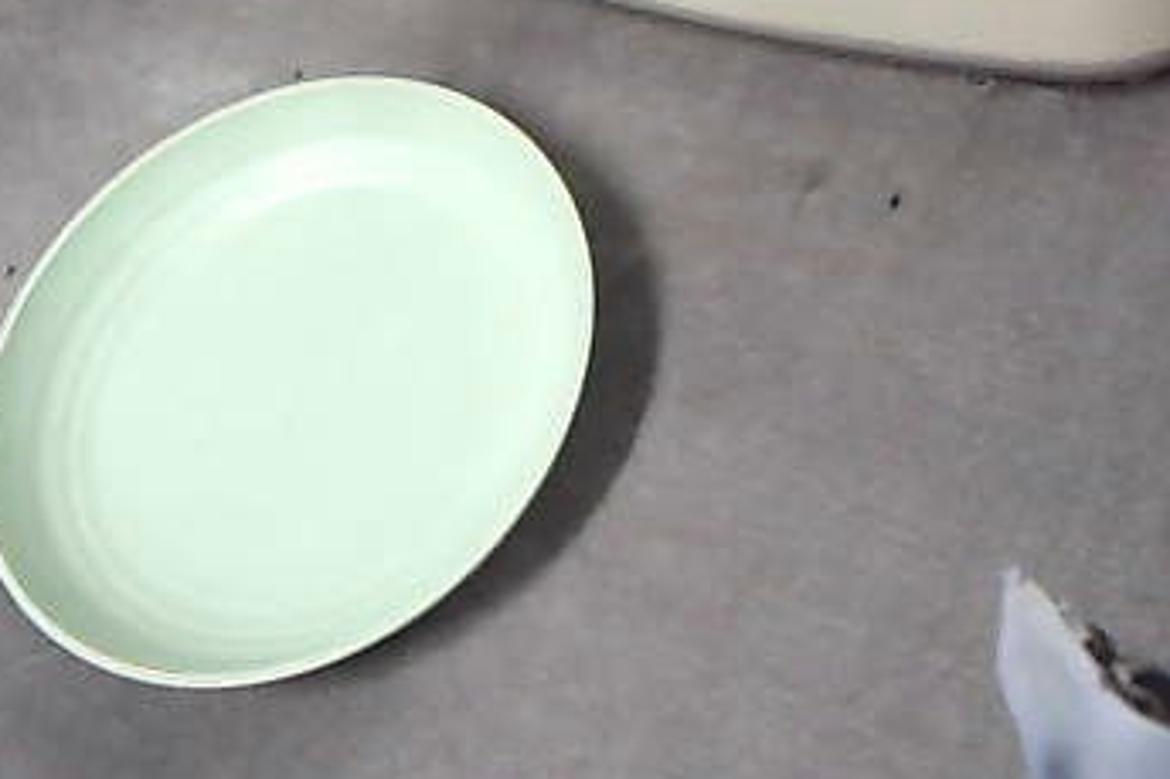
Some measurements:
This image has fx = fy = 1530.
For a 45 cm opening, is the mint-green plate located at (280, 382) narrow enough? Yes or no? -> yes
